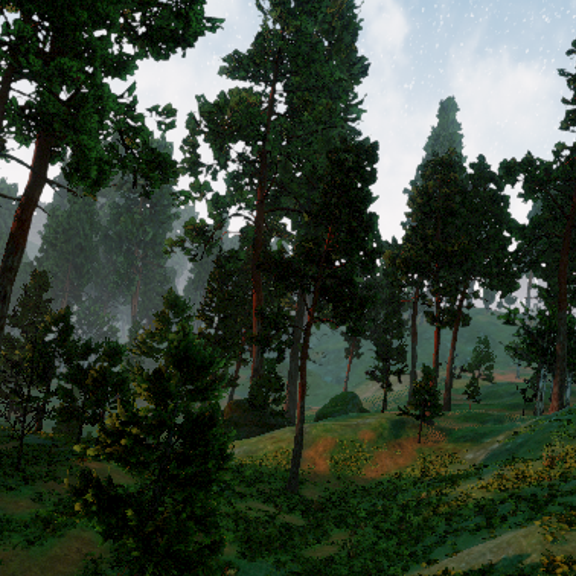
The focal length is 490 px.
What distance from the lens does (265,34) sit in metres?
64.7

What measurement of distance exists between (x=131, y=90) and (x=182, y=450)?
21173 mm

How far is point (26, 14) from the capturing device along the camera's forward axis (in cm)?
2382

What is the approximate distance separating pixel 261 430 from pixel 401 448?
18.5 m

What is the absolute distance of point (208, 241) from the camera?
54.9 m

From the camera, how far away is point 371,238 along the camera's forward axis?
3176 cm

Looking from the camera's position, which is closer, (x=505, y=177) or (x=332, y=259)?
(x=332, y=259)

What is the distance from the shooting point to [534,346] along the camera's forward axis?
46.0 m

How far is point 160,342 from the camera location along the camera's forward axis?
167 feet

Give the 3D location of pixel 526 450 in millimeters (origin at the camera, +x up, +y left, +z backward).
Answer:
(-10350, -15306, -30138)

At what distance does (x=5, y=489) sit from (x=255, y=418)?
33075 millimetres

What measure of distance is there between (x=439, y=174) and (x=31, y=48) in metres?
32.3

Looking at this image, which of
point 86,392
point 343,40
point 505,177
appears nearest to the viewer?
point 86,392

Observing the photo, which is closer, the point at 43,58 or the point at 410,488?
the point at 43,58

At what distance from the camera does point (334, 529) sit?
2488 cm

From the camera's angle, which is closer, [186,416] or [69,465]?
[186,416]

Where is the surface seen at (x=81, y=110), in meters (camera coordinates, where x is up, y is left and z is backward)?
(7.65, 8.80, -21.68)

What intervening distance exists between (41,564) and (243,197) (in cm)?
4356

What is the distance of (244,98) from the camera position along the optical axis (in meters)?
54.0

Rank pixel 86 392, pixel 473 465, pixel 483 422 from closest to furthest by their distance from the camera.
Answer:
1. pixel 86 392
2. pixel 473 465
3. pixel 483 422

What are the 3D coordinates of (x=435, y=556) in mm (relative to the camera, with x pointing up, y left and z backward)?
(-10332, -5711, -18346)

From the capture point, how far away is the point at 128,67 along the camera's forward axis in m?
23.9

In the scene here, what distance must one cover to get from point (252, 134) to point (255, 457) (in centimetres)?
3456
